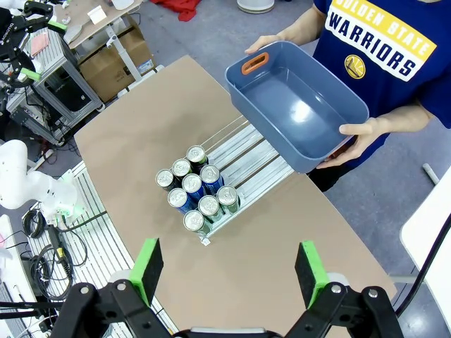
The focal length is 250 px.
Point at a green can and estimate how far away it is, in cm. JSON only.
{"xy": [227, 196], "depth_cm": 62.9}
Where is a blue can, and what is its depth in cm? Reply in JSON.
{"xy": [210, 175], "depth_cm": 65.2}
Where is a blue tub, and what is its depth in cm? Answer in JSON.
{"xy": [289, 95], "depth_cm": 58.5}
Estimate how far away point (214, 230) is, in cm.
74.1
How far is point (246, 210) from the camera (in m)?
0.75
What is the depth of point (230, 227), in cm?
74.3
